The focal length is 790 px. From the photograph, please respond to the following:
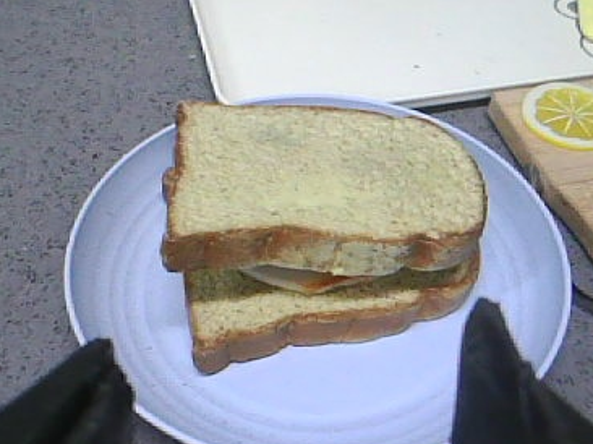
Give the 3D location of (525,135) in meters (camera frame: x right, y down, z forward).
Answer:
(0.127, -0.048, 0.439)

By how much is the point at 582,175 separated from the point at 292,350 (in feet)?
0.60

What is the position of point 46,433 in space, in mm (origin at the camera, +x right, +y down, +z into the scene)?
(-27, 23, 88)

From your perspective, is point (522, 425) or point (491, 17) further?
point (491, 17)

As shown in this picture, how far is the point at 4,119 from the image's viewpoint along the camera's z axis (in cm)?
47.1

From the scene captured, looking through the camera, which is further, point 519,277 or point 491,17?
point 491,17

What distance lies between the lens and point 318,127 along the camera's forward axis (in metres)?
0.39

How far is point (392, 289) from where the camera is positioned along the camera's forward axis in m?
0.35

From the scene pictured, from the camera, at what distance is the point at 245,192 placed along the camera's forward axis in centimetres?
33.7

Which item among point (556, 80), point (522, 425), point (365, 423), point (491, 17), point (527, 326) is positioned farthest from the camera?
point (491, 17)

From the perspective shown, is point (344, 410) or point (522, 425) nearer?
point (522, 425)

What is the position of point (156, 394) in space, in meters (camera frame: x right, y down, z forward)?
(-0.057, 0.071, 0.327)

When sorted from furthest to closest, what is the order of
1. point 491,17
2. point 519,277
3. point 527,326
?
1. point 491,17
2. point 519,277
3. point 527,326

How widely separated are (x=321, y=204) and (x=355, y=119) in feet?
0.25

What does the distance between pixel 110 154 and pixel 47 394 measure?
0.37 metres

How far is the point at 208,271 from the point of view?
357 mm

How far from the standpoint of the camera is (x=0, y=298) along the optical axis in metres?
0.38

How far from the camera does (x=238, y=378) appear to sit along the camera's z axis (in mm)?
342

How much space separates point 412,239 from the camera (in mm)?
323

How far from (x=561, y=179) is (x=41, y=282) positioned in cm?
26.8

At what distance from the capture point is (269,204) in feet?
1.08

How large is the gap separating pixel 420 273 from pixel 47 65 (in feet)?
0.95
